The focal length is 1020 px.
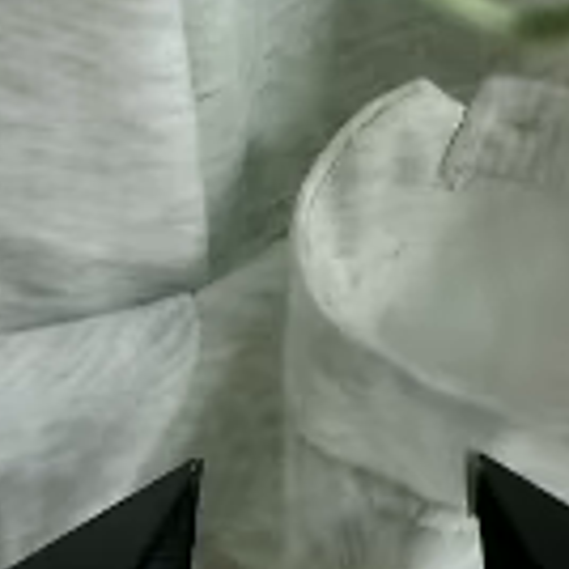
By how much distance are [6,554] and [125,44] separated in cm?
10.8

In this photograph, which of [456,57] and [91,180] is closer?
[91,180]

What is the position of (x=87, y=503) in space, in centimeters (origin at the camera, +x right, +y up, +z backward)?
(-4.3, -4.7, -22.0)

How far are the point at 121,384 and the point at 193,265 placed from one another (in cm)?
3.4

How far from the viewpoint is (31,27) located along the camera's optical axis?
0.638ft

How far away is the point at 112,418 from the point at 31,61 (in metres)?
0.074

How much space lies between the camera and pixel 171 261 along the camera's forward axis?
0.746ft

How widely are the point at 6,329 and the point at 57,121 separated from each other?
0.046 metres

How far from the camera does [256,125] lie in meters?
0.260

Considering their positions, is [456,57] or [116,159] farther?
[456,57]

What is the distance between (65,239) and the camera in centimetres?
21.4

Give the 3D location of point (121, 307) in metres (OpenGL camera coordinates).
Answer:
(-0.036, -0.005, -0.227)

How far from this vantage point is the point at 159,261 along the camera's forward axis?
225 millimetres

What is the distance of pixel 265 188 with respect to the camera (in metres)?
0.270

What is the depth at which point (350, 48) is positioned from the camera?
276 millimetres

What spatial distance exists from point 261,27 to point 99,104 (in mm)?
64

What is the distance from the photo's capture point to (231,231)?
0.259 meters

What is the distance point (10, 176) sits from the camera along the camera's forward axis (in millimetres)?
205

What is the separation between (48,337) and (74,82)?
0.172ft

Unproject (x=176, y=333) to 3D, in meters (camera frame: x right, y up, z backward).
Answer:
(-0.024, -0.011, -0.226)
